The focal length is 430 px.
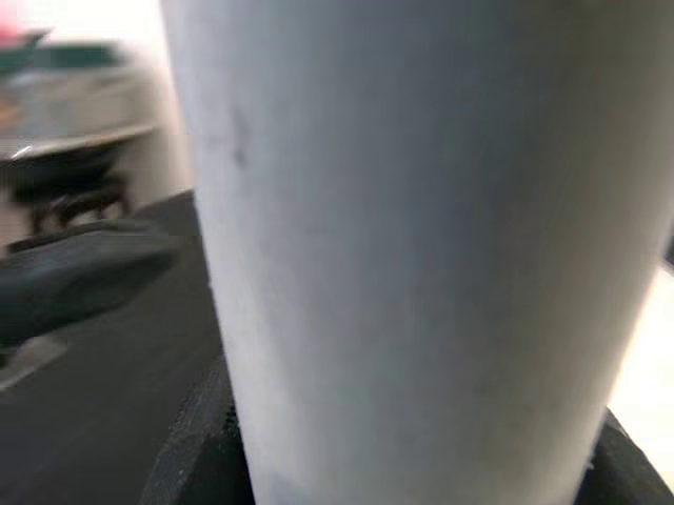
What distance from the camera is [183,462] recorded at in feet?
0.20

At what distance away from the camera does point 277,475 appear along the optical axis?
2.43 inches

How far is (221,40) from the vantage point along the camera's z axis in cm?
4.4

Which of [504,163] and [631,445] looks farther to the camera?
[631,445]

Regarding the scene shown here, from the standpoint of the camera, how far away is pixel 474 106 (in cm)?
4.0

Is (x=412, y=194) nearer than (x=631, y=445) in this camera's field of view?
Yes

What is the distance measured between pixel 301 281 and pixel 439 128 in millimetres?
23

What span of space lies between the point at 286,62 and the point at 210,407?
0.172 ft

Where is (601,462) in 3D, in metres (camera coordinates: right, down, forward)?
(0.040, 0.032, 0.064)

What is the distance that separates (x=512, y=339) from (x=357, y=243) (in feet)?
0.07

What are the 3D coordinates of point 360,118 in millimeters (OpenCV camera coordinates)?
(2, -13, 42)

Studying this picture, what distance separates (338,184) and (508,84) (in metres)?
0.02

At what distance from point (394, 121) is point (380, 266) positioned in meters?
0.01

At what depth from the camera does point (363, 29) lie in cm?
3.9

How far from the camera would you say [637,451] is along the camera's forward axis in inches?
2.54

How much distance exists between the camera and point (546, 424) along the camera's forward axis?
56mm

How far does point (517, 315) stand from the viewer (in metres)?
0.05

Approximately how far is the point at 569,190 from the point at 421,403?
0.03 m

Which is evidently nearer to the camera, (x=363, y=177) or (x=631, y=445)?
(x=363, y=177)

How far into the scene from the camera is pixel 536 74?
3.9cm

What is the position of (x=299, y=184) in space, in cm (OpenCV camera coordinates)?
(-0.4, -0.7, 4.6)
